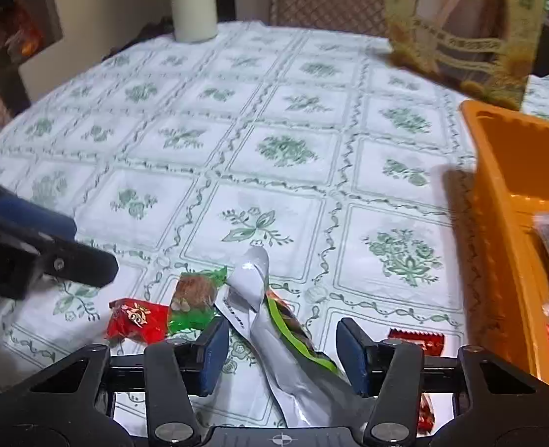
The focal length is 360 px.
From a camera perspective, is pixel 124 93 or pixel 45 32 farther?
pixel 45 32

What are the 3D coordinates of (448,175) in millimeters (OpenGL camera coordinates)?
(145, 41, -283)

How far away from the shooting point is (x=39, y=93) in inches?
68.24

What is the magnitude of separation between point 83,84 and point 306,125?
1.098ft

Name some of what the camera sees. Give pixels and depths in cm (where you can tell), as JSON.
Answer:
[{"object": "dark red candy", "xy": [418, 340]}, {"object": "orange tray", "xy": [504, 152], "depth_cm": 24.8}, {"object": "green-wrapped candy", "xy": [193, 300], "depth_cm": 19.6}, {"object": "big sunflower-seed bag", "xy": [464, 4], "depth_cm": 31.0}, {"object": "crumpled silver packet", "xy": [277, 340], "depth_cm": 17.0}]

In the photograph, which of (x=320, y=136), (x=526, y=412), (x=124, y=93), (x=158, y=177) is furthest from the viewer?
(x=124, y=93)

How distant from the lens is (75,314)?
0.206 meters

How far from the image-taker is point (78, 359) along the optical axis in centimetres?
7.7

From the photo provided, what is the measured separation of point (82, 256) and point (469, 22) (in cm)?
42.0

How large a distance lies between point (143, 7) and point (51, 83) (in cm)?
106.7

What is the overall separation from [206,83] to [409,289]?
0.322m

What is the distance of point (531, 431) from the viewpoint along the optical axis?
0.152 ft

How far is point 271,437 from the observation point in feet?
0.181

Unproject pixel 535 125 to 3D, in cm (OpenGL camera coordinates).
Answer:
(20.4, 7.9, -23.0)

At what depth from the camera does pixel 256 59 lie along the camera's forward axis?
44.6 cm

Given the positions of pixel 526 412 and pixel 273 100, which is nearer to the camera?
pixel 526 412

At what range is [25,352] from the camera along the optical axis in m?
0.186

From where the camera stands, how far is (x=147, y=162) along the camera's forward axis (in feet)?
0.997
